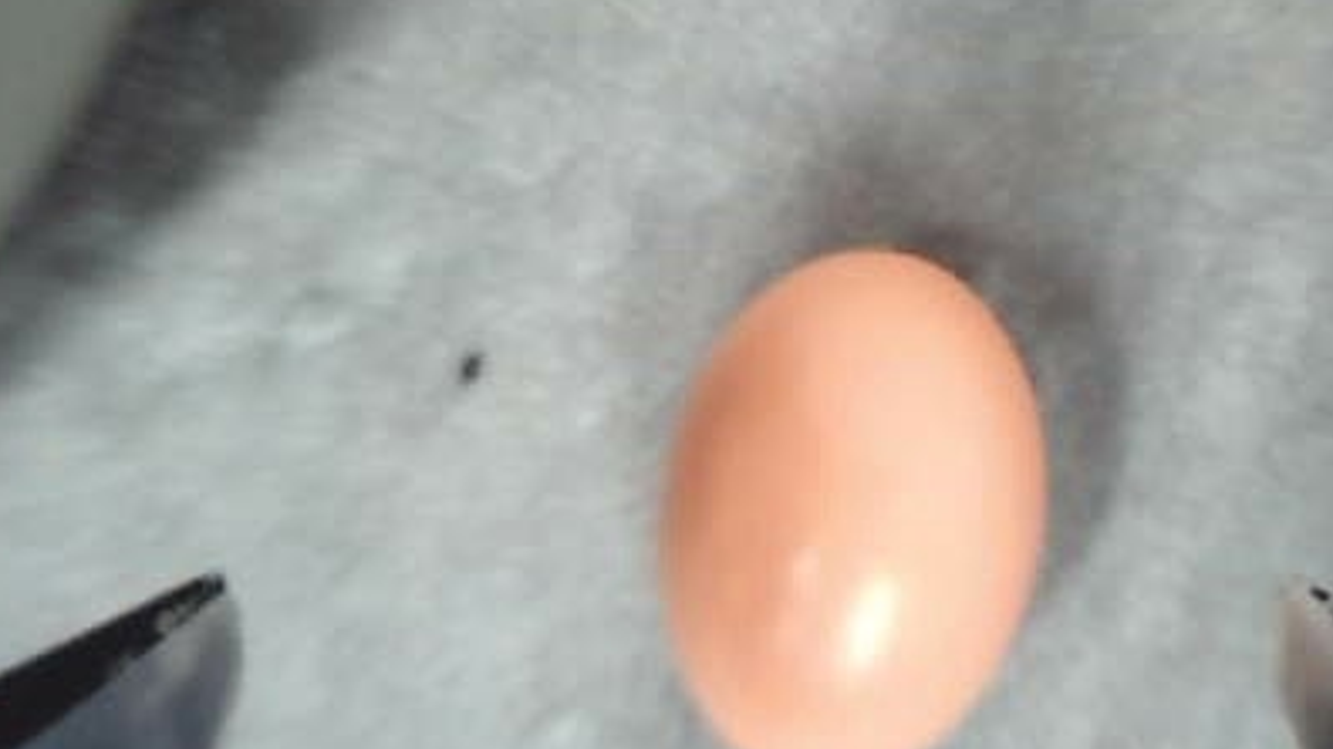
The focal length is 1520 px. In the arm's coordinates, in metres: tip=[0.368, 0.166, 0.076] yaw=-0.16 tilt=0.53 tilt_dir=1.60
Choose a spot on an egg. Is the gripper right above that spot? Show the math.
Egg: at (852, 514)
Going straight down, the gripper lands at: (814, 610)
Offset right in the picture ≈ 0.004 m
Offset up in the picture ≈ 0.010 m
Picture right, in the arm's axes = (cos(yaw), sin(yaw)) = (cos(-0.16), sin(-0.16)) = (0.987, -0.159)
Picture up, in the arm's axes = (-sin(yaw), cos(yaw)) = (0.159, 0.987)
Move = offset right · picture right + offset up · picture up = 0.004 · (0.987, -0.159) + 0.010 · (0.159, 0.987) = (0.006, 0.009) m
New position = tip + move = (0.368, 0.166) + (0.006, 0.009) = (0.374, 0.175) m
Distance to move = √(0.006² + 0.009²) = 0.011 m
Lined up (within 0.02 m)? 0.011 < 0.02, so yes
